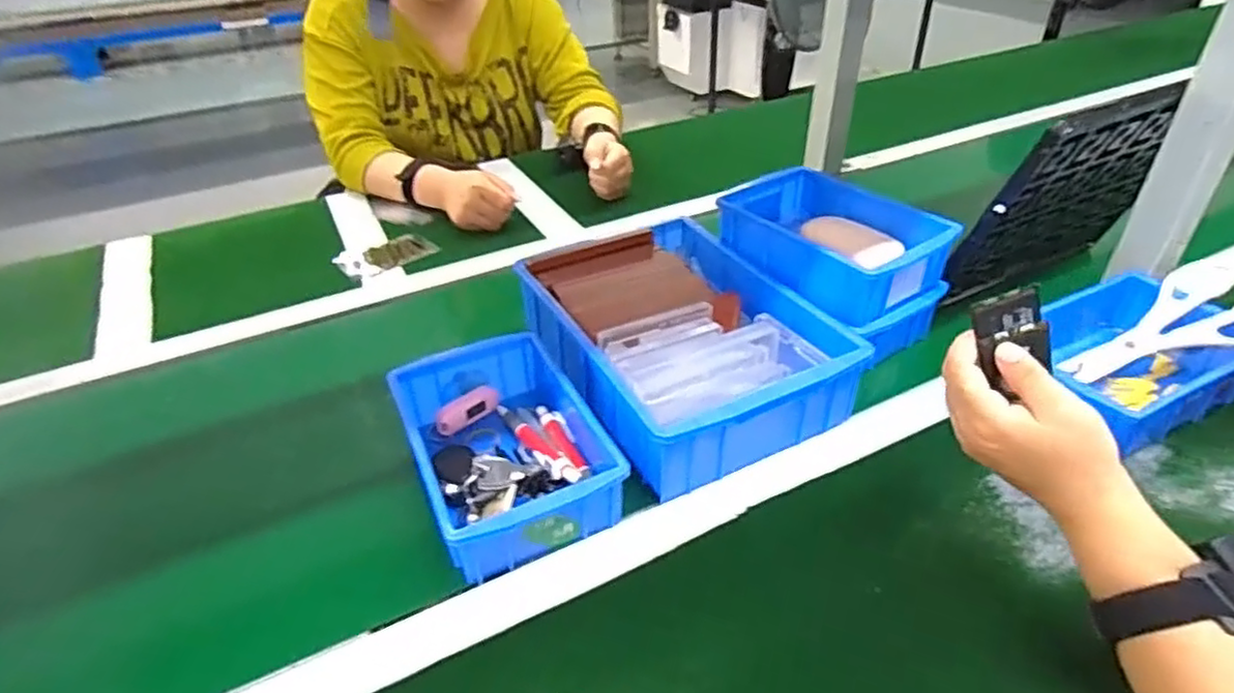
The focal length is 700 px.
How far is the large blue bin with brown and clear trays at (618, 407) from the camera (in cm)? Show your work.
Edges: (531, 257), (702, 484)
Actual size ≈ 25.9 cm
Size in pixels = sqrt((702 - 531)^2 + (484 - 257)^2) = 284 px
Distance = focal length * actual size / size in pixels = 700 * 25.9 / 284 = 63.8 cm
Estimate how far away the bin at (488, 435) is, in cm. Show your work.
Edges: (463, 345), (553, 549)
Actual size ≈ 18.3 cm
Size in pixels = sqrt((553 - 463)^2 + (549 - 345)^2) = 223 px
Distance = focal length * actual size / size in pixels = 700 * 18.3 / 223 = 57.4 cm
